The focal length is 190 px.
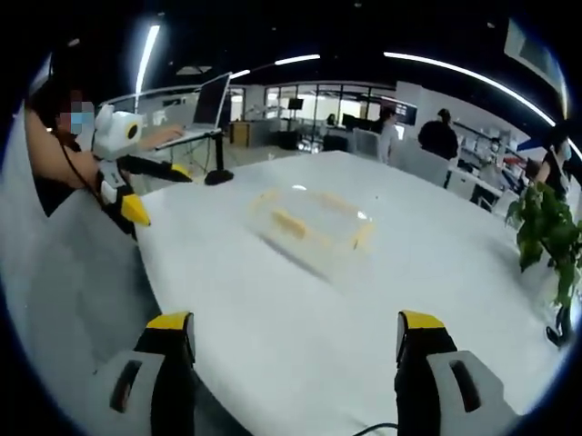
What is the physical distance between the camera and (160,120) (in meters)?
3.88

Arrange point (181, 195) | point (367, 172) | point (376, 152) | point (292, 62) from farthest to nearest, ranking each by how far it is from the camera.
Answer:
1. point (292, 62)
2. point (376, 152)
3. point (367, 172)
4. point (181, 195)

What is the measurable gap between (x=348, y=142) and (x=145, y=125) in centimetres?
545.4

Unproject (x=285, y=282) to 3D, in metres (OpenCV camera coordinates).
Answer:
(-0.013, 0.083, 0.259)

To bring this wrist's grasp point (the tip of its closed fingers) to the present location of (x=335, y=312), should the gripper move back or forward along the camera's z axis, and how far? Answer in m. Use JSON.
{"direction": "forward", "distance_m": 0.094}

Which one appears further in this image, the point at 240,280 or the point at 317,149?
the point at 317,149

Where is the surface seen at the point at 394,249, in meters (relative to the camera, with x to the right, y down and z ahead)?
(0.195, 0.051, 0.338)

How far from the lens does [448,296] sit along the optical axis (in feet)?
0.76

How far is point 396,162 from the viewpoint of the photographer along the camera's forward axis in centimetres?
152.9

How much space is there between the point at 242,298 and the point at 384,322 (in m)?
0.19

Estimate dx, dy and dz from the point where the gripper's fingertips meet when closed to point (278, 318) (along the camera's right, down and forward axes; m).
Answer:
(-0.030, 0.059, 0.082)

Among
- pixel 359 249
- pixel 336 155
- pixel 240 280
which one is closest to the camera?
pixel 240 280

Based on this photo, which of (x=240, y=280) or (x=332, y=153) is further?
(x=332, y=153)

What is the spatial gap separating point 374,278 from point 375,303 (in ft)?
0.16

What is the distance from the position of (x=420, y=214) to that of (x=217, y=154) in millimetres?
915

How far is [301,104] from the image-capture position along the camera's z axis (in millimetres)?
4322

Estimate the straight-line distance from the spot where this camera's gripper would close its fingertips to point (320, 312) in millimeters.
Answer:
111

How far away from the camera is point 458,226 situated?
0.45 m

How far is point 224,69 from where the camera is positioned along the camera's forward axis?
13.726 ft

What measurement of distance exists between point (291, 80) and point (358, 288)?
627.4cm

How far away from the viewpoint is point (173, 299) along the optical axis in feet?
0.68

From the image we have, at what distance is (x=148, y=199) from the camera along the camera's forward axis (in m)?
0.45

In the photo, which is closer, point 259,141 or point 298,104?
point 298,104

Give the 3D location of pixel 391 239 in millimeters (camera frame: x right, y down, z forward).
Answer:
(204, 34, 367)

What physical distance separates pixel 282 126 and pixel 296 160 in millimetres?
4829

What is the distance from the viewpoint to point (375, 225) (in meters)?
0.41

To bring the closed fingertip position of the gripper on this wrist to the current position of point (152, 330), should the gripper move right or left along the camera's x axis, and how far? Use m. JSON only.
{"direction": "left", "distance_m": 0.085}
